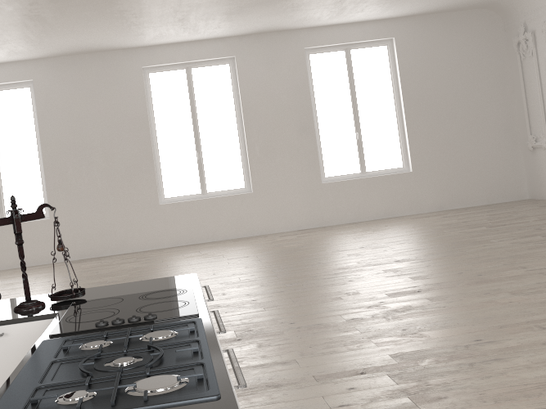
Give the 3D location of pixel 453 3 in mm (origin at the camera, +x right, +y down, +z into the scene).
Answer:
(3301, -3697, 13369)

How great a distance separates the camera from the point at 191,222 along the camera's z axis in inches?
537

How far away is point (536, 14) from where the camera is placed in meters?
13.2

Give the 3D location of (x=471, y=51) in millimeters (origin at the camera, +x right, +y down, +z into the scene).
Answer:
(3876, -3009, 14315)

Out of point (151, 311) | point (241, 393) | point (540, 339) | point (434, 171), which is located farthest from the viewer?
point (434, 171)

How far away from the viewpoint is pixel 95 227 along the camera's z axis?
13.4 meters

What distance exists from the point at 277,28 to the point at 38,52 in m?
4.37

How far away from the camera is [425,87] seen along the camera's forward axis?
559 inches

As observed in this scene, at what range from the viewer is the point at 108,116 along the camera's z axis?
43.7 feet

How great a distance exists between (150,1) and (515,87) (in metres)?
7.88

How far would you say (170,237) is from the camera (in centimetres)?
1360

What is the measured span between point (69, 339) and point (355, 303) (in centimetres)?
460

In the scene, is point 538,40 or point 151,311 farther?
point 538,40

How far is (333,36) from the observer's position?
13.9m

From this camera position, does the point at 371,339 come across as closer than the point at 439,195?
Yes

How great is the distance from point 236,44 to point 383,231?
4589 mm

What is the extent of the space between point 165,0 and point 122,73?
3632 mm

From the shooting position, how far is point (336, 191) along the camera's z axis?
1403 centimetres

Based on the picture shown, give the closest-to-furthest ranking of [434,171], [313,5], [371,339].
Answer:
[371,339] → [313,5] → [434,171]

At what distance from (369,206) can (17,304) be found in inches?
448

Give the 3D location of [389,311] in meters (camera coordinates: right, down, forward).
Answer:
(0.97, 0.89, 6.23)

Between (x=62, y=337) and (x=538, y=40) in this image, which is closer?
(x=62, y=337)

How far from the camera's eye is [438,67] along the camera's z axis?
14227mm
